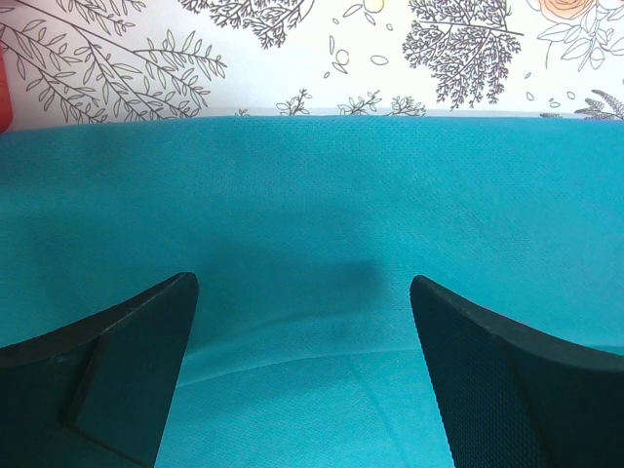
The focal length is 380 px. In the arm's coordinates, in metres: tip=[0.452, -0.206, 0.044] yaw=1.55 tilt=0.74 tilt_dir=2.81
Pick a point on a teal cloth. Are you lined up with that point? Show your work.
Teal cloth: at (304, 221)
Where the gripper would land if it went straight down: (290, 272)
Offset right in the picture ≈ 0.006 m
Offset up in the picture ≈ 0.022 m
Picture right, in the arm's axes = (cos(yaw), sin(yaw)) = (cos(1.55), sin(1.55)) = (0.021, 1.000)
Picture up, in the arm's axes = (-sin(yaw), cos(yaw)) = (-1.000, 0.021)
Move = offset right * picture right + offset up * picture up = 0.006 * (0.021, 1.000) + 0.022 * (-1.000, 0.021) = (-0.022, 0.006) m
New position = tip + move = (0.452, -0.206) + (-0.022, 0.006) = (0.430, -0.200) m
Length of the move = sqrt((-0.022)^2 + 0.006^2) = 0.023 m
Lined up (within 0.02 m)? 0.023 >= 0.02, so no
